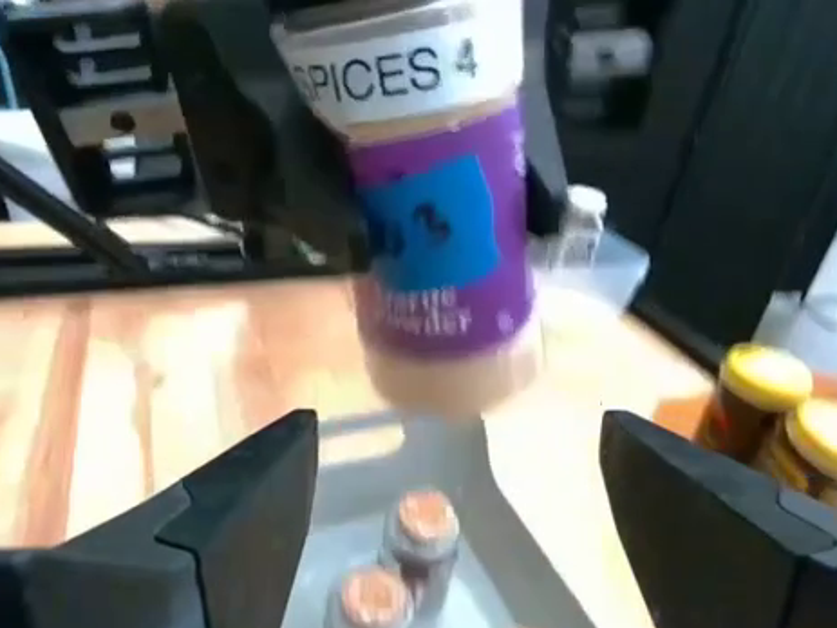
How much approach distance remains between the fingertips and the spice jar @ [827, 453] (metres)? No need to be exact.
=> 0.16
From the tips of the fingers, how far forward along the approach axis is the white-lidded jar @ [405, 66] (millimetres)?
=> 5
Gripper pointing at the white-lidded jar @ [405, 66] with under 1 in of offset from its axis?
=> No
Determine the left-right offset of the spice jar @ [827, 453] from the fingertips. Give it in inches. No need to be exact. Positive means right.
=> +8
